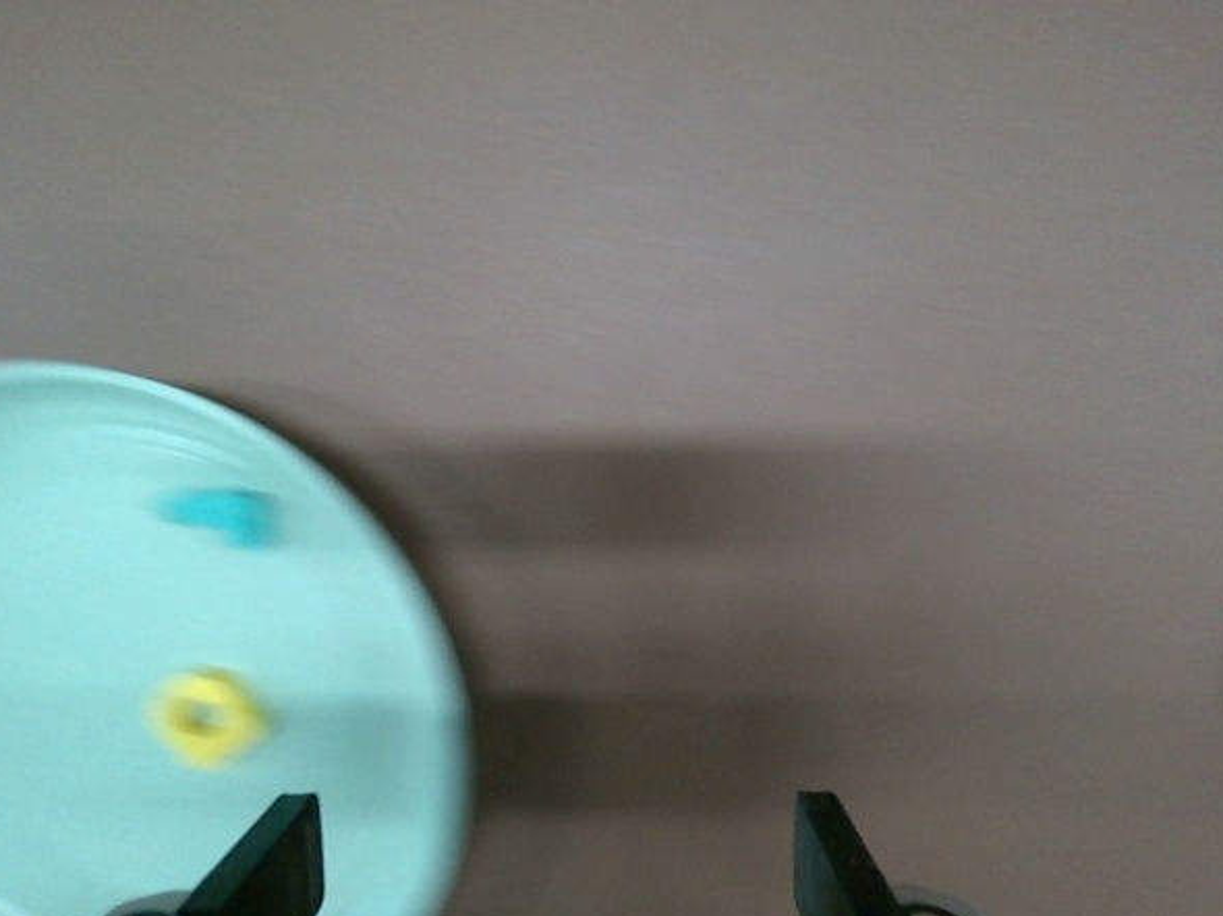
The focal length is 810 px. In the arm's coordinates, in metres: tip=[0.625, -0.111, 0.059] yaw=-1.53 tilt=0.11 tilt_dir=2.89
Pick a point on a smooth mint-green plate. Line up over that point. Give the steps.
Smooth mint-green plate: at (69, 624)
Going straight down, the gripper lands at: (582, 680)
Error right in the image ≈ -0.144 m
Error up in the image ≈ 0.020 m
Image right, in the arm's axes = (cos(yaw), sin(yaw)) = (cos(-1.53), sin(-1.53)) = (0.041, -0.999)
Image up, in the arm's axes = (-sin(yaw), cos(yaw)) = (0.999, 0.041)
Move = error right · image right + error up · image up = -0.144 · (0.041, -0.999) + 0.020 · (0.999, 0.041) = (0.014, 0.145) m
New position = tip + move = (0.625, -0.111) + (0.014, 0.145) = (0.639, 0.034) m
Distance to move = √(0.014² + 0.145²) = 0.146 m
Lined up already (within 0.02 m)? 0.146 ≥ 0.02, so no
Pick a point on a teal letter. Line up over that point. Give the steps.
Teal letter: at (222, 512)
Going straight down, the gripper lands at: (582, 680)
Error right in the image ≈ -0.095 m
Error up in the image ≈ 0.052 m
Image right, in the arm's axes = (cos(yaw), sin(yaw)) = (cos(-1.53), sin(-1.53)) = (0.041, -0.999)
Image up, in the arm's axes = (-sin(yaw), cos(yaw)) = (0.999, 0.041)
Move = error right · image right + error up · image up = -0.095 · (0.041, -0.999) + 0.052 · (0.999, 0.041) = (0.048, 0.097) m
New position = tip + move = (0.625, -0.111) + (0.048, 0.097) = (0.673, -0.014) m
Distance to move = √(0.048² + 0.097²) = 0.108 m
Lined up already (within 0.02 m)? 0.108 ≥ 0.02, so no
